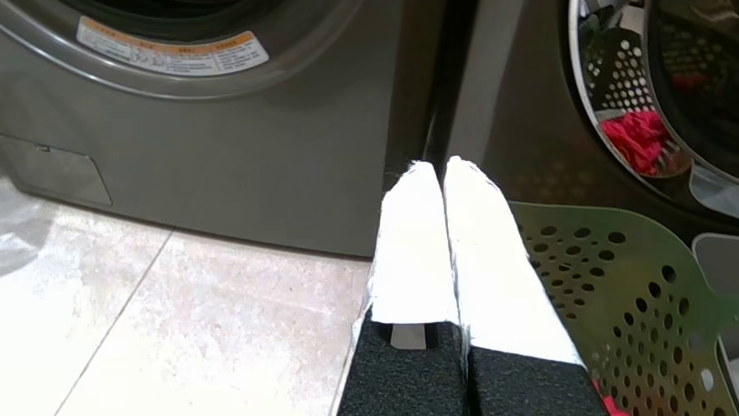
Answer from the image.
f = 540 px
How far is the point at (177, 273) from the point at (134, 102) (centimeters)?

27.6 centimeters

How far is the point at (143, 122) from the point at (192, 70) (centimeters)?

10.4 centimeters

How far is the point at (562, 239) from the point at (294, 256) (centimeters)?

43.3 centimeters

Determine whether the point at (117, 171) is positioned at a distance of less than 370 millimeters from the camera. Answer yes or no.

No

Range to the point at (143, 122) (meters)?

0.710 meters

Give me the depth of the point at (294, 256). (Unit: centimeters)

87.2 centimeters

